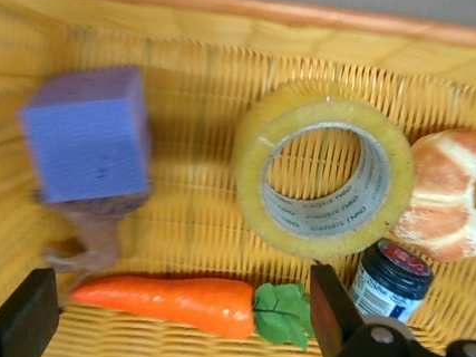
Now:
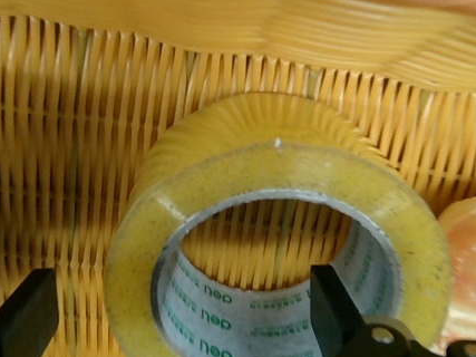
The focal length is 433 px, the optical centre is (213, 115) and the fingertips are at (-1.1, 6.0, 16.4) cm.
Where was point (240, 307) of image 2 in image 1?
[297, 206]
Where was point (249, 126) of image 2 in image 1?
[305, 95]
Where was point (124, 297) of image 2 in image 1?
[246, 184]
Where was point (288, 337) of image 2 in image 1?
[327, 217]
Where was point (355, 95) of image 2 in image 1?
[361, 79]
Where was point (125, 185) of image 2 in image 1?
[229, 136]
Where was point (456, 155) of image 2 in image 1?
[419, 113]
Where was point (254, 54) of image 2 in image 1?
[305, 56]
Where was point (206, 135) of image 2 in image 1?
[282, 101]
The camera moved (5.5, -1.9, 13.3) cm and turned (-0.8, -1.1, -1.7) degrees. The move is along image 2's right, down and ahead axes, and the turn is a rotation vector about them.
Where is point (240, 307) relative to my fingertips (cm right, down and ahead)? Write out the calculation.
In image 1: (297, 206)
Lens distortion: small
With the camera's turn undone = (297, 206) rotated by (0.8, 1.1, 1.7) degrees = (303, 203)
Shift in y = 203 − 307 = -104 px
Pixels from centre = 203 − 115 = 88 px
Depth = (focal length × move down − pixels from centre × move ahead) / shift = (433 × (-1.9) − 88 × 13.3) / (-104) = (-822.7 − 1170.4) / (-104) = -1993.1 / (-104) = 19.2 cm
Right of the camera = (x − centre x) × depth / focal length = (240 − 213) × 19.2 / 433 = 1.2 cm
Down from the camera = (y − centre y) × depth / focal length = (307 − 115) × 19.2 / 433 = 8.5 cm
Offset = (right, down, depth) − fingertips = (1.2, 8.5, 19.2) − (-1.1, 6.0, 16.4) = (2.3, 2.5, 2.8) cm
Would closing now pinch that exact spot? no
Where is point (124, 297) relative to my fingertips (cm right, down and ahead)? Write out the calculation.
In image 1: (246, 184)
Lens distortion: small
With the camera's turn undone = (246, 184) rotated by (0.8, 1.1, 1.7) degrees = (252, 179)
Shift in x = 252 − 124 = 128 px
Pixels from centre = 252 − 213 = 39 px
Depth = (focal length × move right − pixels from centre × move ahead) / shift = (433 × 5.5 − 39 × 13.3) / 128 = (2381.5 − 518.7) / 128 = 1862.8 / 128 = 14.6 cm
Right of the camera = (x − centre x) × depth / focal length = (124 − 213) × 14.6 / 433 = -3.0 cm
Down from the camera = (y − centre y) × depth / focal length = (297 − 115) × 14.6 / 433 = 6.1 cm
Offset = (right, down, depth) − fingertips = (-3.0, 6.1, 14.6) − (-1.1, 6.0, 16.4) = (-1.9, 0.1, -1.8) cm
Would closing now pinch that exact spot? yes
